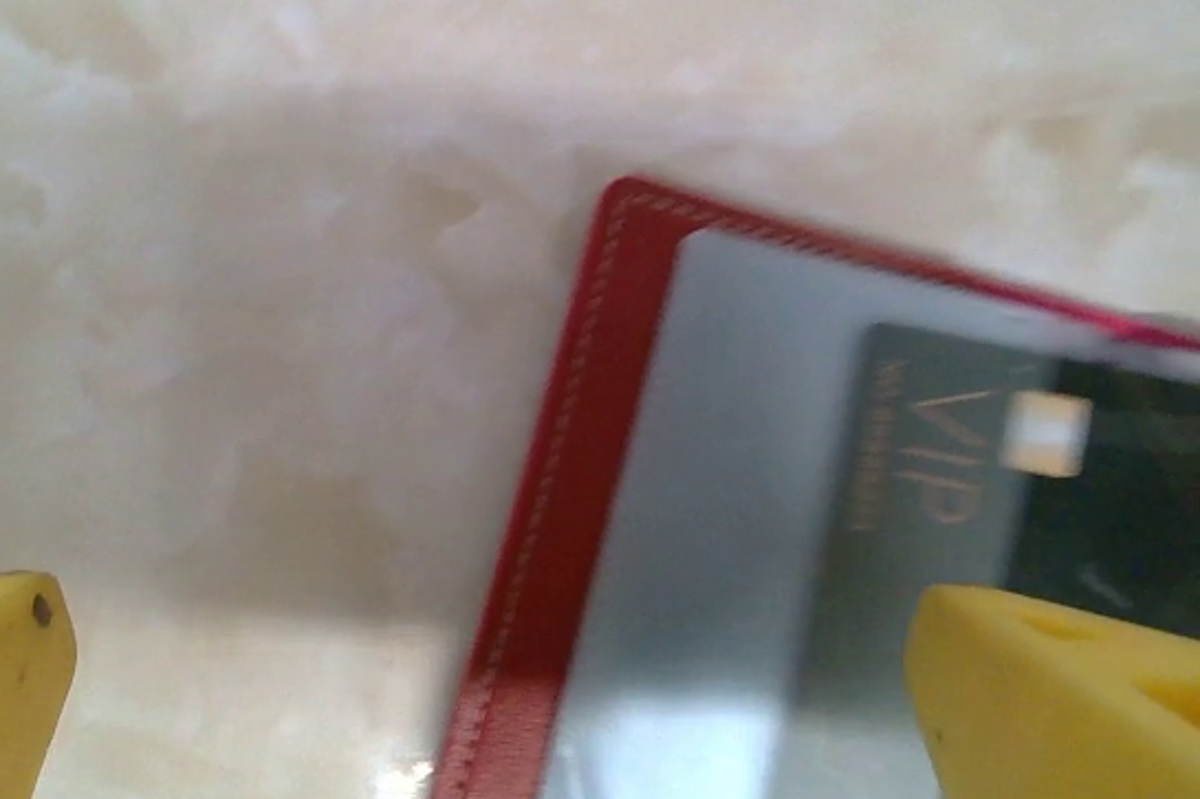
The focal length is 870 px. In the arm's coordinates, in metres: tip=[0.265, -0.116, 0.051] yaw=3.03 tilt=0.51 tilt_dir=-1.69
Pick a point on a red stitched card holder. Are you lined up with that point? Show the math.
Red stitched card holder: at (498, 771)
Going straight down, the gripper lands at: (487, 548)
Error right in the image ≈ 0.002 m
Error up in the image ≈ -0.033 m
Image right, in the arm's axes = (cos(yaw), sin(yaw)) = (cos(3.03), sin(3.03)) = (-0.994, 0.111)
Image up, in the arm's axes = (-sin(yaw), cos(yaw)) = (-0.111, -0.994)
Move = error right × image right + error up × image up = 0.002 × (-0.994, 0.111) + (-0.033) × (-0.111, -0.994) = (0.002, 0.033) m
Goal = tip + move = (0.265, -0.116) + (0.002, 0.033) = (0.267, -0.083) m
Length of the move = √(0.002² + 0.033²) = 0.033 m
Lined up (within 0.02 m)? 0.033 ≥ 0.02, so no
